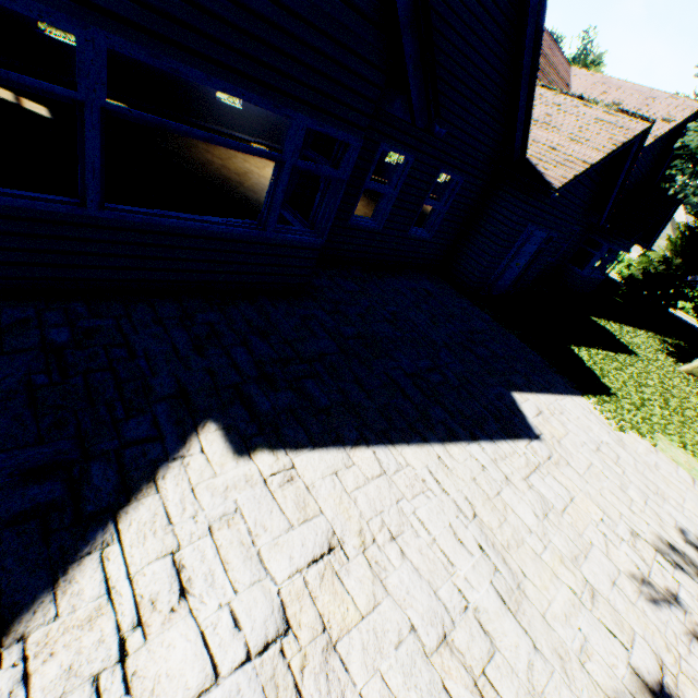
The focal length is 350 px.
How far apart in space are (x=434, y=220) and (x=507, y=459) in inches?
256

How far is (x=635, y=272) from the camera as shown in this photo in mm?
20125

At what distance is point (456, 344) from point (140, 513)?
6.09 metres

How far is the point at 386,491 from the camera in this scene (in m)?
3.66

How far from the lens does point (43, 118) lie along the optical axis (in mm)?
7656

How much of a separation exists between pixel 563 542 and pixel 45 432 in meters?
5.37

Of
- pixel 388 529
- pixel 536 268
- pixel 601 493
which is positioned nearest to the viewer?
pixel 388 529

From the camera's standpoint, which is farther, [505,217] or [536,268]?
[536,268]

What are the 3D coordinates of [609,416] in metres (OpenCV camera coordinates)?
(5.49, 1.42, 7.37)

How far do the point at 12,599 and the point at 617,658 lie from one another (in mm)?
4841

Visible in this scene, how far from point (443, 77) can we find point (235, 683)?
847 cm

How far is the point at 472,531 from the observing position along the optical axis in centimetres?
371

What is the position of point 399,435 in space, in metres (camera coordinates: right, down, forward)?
(0.64, 1.09, 4.40)

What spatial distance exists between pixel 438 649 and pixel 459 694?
0.88 ft

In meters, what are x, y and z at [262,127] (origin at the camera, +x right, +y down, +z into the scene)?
(-3.62, -9.26, 14.56)

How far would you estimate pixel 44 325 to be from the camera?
3.55 m

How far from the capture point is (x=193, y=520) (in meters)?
2.72

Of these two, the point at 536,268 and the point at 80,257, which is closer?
the point at 80,257

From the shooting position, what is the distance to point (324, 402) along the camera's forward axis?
14.1 ft

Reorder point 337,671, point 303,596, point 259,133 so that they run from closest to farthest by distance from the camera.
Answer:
point 337,671 → point 303,596 → point 259,133

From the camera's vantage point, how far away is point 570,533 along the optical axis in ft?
14.0

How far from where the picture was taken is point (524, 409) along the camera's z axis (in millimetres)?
6207

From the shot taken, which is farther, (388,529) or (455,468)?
(455,468)
